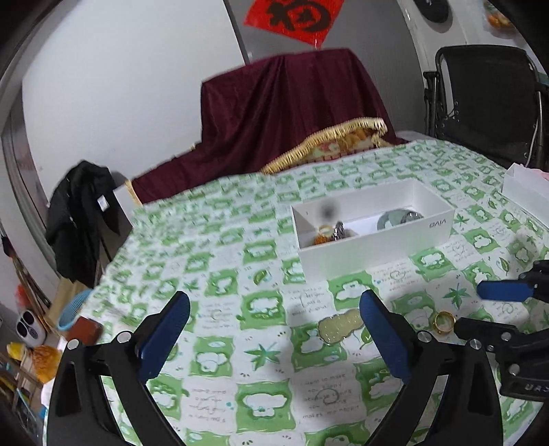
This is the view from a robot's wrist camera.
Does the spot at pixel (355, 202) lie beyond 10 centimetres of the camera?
Yes.
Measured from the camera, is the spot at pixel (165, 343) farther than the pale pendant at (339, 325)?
No.
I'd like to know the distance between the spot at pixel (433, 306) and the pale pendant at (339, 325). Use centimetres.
Around 8.8 centimetres.
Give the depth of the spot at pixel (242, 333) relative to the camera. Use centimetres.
It's roughly 17.8 centimetres from the lens.
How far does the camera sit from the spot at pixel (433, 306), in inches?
Maybe 5.5 inches.
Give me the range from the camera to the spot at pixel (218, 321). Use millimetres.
194 millimetres.
